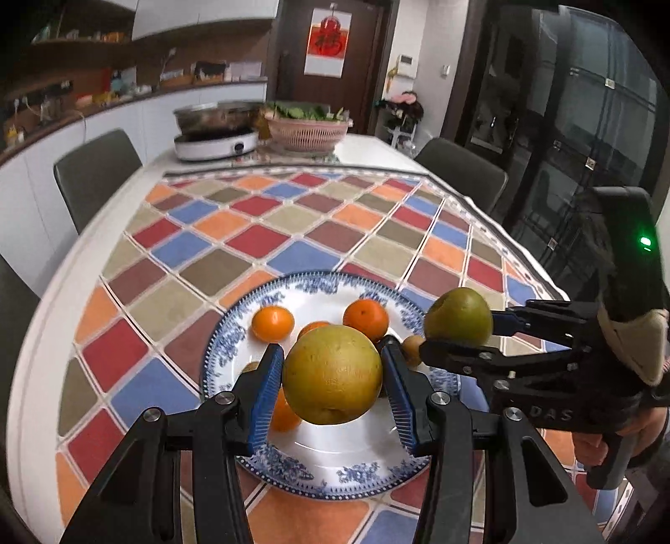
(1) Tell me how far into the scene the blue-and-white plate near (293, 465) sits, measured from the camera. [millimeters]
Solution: About 141 millimeters
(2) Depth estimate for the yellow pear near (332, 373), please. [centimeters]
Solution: About 10.1 centimeters
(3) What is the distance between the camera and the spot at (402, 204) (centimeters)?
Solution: About 48.1 centimeters
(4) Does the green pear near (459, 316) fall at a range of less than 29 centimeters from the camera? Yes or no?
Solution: Yes
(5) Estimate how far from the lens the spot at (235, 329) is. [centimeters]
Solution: About 21.4 centimeters
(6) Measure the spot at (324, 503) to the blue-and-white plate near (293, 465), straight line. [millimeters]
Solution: About 38 millimeters
